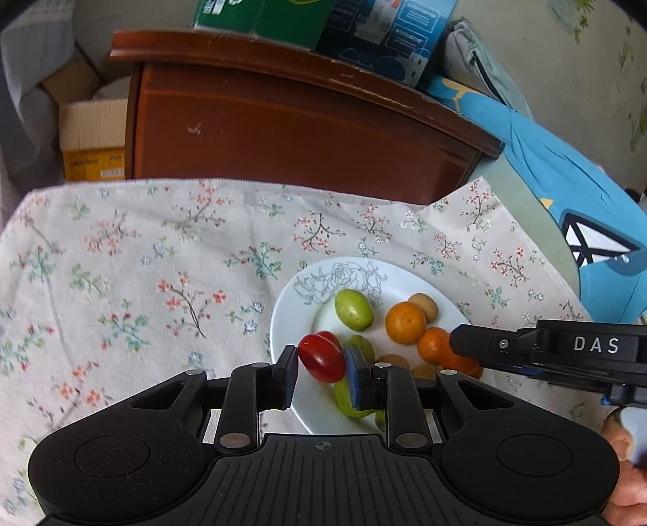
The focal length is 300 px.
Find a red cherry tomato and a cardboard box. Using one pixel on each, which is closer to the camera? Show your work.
Red cherry tomato: at (320, 357), depth ≈ 14.8 cm
Cardboard box: at (91, 128), depth ≈ 28.2 cm
Depths: 14.8 < 28.2
Answer: red cherry tomato
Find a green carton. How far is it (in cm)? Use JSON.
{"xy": [297, 22], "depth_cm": 18.9}
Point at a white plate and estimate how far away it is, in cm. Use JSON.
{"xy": [304, 309], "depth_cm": 22.5}
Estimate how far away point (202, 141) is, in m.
0.262
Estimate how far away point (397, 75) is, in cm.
43.5
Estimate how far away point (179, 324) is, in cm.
19.1
